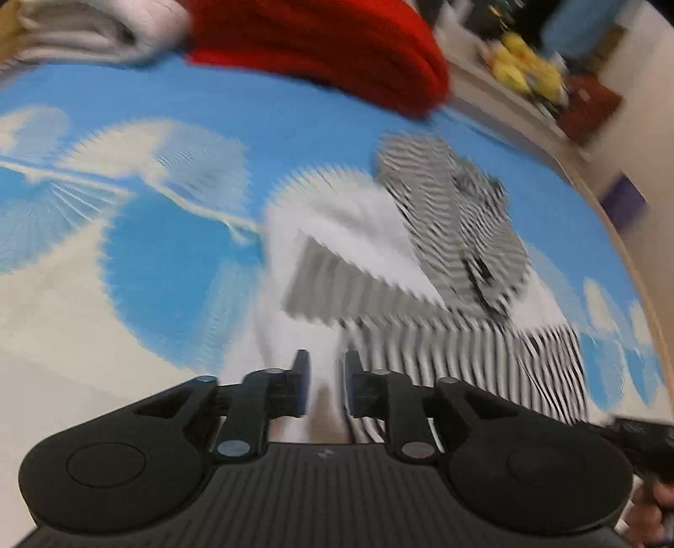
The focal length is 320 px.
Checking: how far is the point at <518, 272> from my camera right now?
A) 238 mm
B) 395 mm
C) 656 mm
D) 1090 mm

B)

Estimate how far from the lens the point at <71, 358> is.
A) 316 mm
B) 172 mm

B)

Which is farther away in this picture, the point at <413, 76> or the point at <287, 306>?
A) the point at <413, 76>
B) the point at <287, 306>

A)

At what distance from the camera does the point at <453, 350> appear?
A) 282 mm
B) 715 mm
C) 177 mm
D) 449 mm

A)

